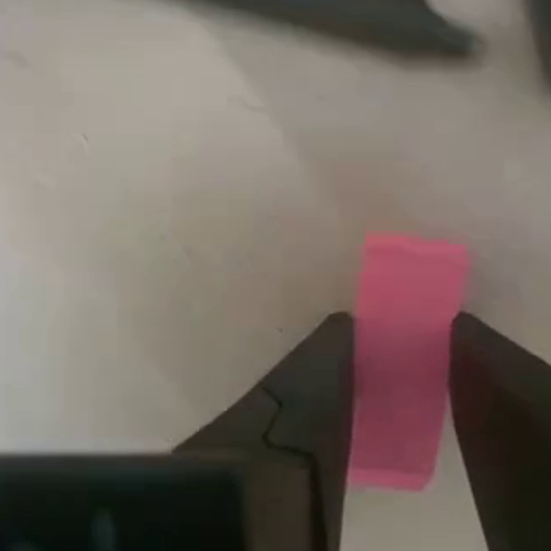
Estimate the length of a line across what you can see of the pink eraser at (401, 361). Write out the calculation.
Actual size: about 5.0 cm
Opposite edges: (385, 488), (418, 237)
Apparent size = sqrt((418 - 385)^2 + (488 - 237)^2) = 253 px
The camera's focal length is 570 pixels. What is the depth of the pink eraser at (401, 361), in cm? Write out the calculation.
Distance from the camera = focal length * actual size / apparent size = 570 * 5.0 / 253 = 11.3 cm
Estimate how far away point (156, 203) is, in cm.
11.2
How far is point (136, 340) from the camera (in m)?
0.113
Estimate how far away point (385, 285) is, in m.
0.105
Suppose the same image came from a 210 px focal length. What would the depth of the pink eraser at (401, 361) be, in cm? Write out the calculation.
Distance from the camera = focal length * actual size / apparent size = 210 * 5.0 / 253 = 4.2 cm
